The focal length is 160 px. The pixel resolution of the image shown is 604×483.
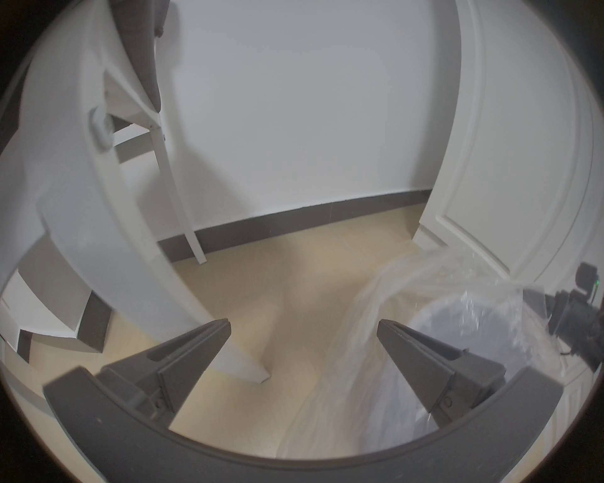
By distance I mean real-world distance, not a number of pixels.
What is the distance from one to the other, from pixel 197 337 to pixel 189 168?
0.422 m

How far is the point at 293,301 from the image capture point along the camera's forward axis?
0.382m

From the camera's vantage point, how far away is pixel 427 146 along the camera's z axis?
0.570 meters

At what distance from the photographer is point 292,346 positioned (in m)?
0.298

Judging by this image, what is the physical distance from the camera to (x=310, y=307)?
370 millimetres

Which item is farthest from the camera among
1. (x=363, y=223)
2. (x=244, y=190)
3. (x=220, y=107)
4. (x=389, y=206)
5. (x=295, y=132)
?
(x=389, y=206)

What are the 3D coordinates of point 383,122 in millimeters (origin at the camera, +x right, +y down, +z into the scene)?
(273, -404, 437)

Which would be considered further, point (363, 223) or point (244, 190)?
point (363, 223)

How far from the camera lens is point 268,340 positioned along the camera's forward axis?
12.06 inches

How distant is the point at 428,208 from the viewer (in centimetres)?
45.5

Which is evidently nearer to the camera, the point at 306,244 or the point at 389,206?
the point at 306,244

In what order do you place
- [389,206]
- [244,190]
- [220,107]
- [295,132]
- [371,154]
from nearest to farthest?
[220,107] < [295,132] < [244,190] < [371,154] < [389,206]

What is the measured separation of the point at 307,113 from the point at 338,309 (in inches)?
19.70

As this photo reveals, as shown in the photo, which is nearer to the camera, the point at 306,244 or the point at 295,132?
the point at 295,132

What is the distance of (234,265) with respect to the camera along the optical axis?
459 millimetres

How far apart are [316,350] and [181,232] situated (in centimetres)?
47.3

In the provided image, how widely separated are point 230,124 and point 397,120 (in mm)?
548

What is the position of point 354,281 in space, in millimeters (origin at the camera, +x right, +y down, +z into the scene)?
(141, 109, 426)

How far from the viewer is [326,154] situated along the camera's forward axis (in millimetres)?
453

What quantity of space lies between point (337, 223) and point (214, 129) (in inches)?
20.06

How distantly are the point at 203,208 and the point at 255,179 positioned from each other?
0.170 m

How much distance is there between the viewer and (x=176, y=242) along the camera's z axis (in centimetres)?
41.9

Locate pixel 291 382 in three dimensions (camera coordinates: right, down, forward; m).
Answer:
(-0.020, 0.261, 0.243)
